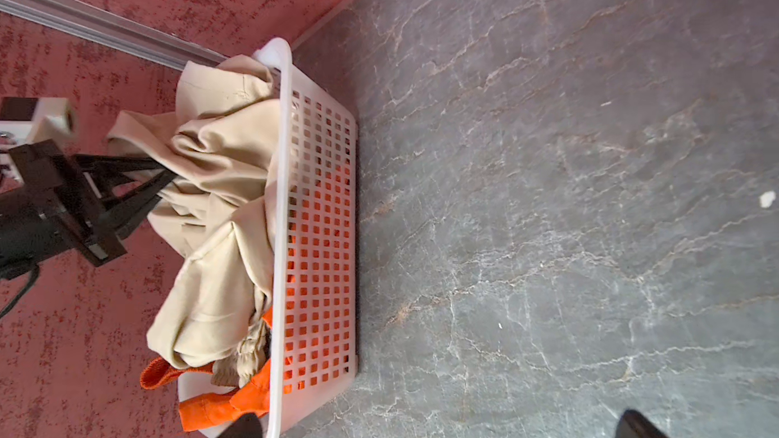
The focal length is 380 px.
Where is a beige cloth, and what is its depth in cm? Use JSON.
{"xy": [213, 141], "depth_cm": 36.9}
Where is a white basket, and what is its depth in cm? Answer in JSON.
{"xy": [314, 184], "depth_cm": 35.8}
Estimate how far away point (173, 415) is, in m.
0.585
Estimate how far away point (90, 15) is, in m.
0.535
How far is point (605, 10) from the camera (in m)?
0.249
